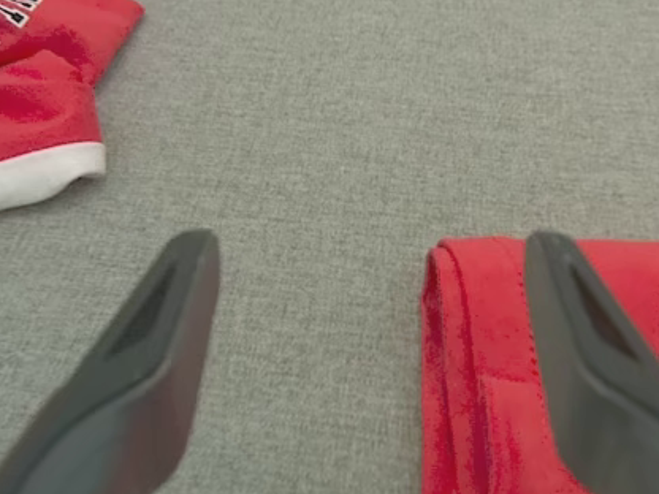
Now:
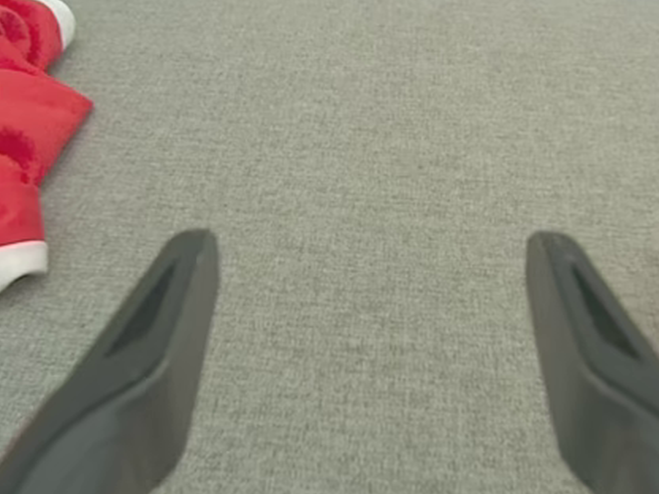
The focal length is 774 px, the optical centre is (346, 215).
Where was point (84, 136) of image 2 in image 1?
[136, 43]
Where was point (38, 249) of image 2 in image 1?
[96, 150]
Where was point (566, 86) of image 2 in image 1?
[639, 3]
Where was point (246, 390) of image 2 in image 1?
[315, 297]
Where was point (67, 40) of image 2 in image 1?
out of view
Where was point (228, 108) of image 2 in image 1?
[285, 17]
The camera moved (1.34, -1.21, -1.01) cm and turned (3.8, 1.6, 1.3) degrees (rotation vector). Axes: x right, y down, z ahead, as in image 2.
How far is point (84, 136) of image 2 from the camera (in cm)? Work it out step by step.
In image 1: (136, 43)
Lens distortion: small
Corrected for the turn = (136, 43) rotated by (-3.8, -1.6, -1.3) degrees = (112, 100)
Disparity in y = 100 - 136 = -36 px
Pixels from centre = 100 - 215 = -115 px
Depth = (focal length · move down - pixels from centre · move ahead) / disparity = (774 · (-1.21) - (-115) · (-1.01)) / (-36) = (-936.54 - 116.15) / (-36) = -1052.69 / (-36) = 29.2 cm
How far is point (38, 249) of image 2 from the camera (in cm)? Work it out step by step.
In image 1: (96, 150)
Lens distortion: small
Corrected for the turn = (96, 150) rotated by (-3.8, -1.6, -1.3) degrees = (72, 207)
Disparity in y = 207 - 249 = -42 px
Pixels from centre = 207 - 215 = -8 px
Depth = (focal length · move down - pixels from centre · move ahead) / disparity = (774 · (-1.21) - (-8) · (-1.01)) / (-42) = (-936.54 - 8.08) / (-42) = -944.62 / (-42) = 22.5 cm
